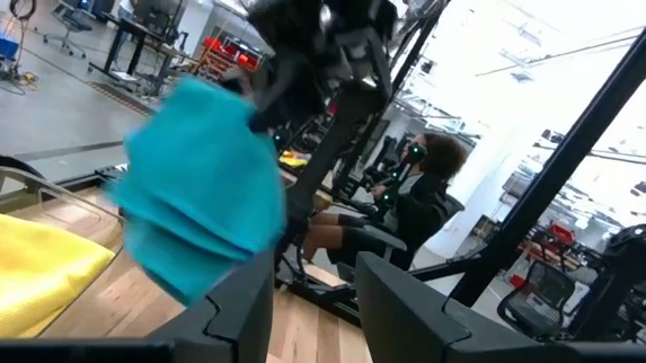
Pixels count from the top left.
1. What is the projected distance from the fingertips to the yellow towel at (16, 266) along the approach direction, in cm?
20.5 cm.
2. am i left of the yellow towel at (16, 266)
No.
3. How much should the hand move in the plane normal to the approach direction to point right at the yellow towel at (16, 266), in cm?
26.8 cm to the left and 11.6 cm down.
